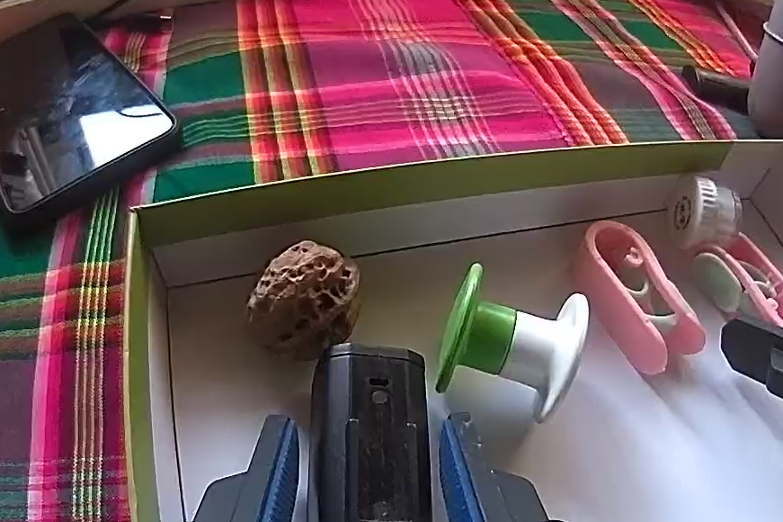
Assuming the lens faces north, is the green-and-white spool west or east of the brown pitted nut located at <303, 297>?
east
On which side should I place a label so it sits over the green-and-white spool, right or left?
right
If you moved straight from the lens to each object at the same pace, which trip, to the green-and-white spool or the phone, would be quicker?
the green-and-white spool
Suppose the phone slid a tiny bit left within the picture. Would its on-screen distance from the brown pitted nut located at <303, 297> grow?
yes
